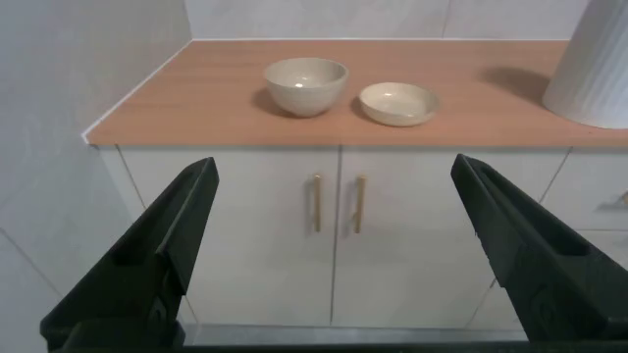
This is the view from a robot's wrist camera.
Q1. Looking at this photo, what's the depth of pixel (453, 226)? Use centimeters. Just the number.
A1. 61.6

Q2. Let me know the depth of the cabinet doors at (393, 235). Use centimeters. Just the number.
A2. 63.6

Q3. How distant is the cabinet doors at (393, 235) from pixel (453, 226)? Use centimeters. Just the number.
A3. 11.5

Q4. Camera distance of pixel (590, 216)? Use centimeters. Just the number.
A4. 59.3

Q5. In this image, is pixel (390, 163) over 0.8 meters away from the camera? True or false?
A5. False

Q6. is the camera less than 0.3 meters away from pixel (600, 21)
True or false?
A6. False

